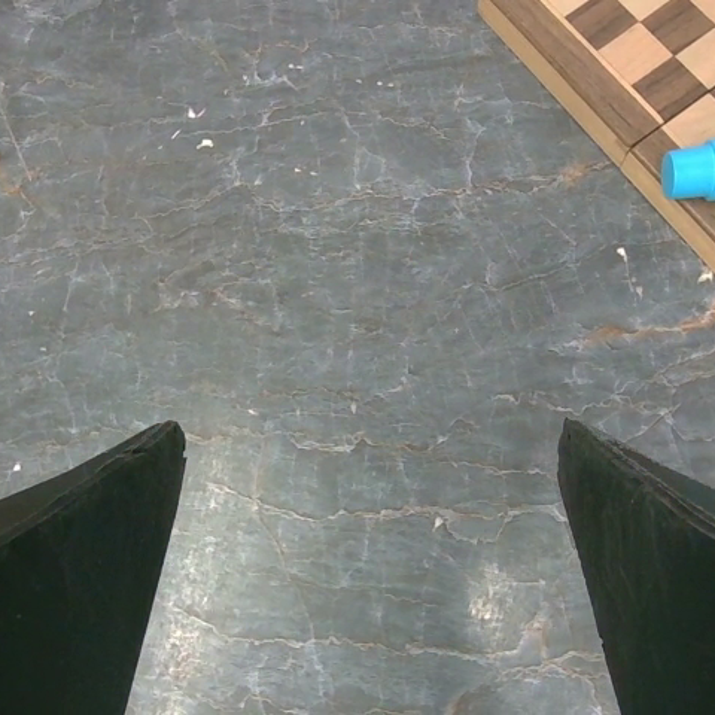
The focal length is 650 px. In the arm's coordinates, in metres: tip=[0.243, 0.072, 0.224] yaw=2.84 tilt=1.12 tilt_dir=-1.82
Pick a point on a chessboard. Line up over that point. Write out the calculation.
Chessboard: at (672, 73)
Spot straight below the gripper: (417, 478)
Error right in the picture ≈ 0.151 m
Error up in the picture ≈ 0.222 m
Picture right, in the arm's axes = (cos(yaw), sin(yaw)) = (cos(2.84), sin(2.84)) = (-0.955, 0.297)
Picture up, in the arm's axes = (-sin(yaw), cos(yaw)) = (-0.297, -0.955)
Move = error right · picture right + error up · picture up = 0.151 · (-0.955, 0.297) + 0.222 · (-0.297, -0.955) = (-0.210, -0.167) m
New position = tip + move = (0.243, 0.072) + (-0.210, -0.167) = (0.033, -0.095) m
Length of the move = √((-0.210)² + (-0.167)²) = 0.268 m
Lined up already (within 0.02 m)? 0.268 ≥ 0.02, so no
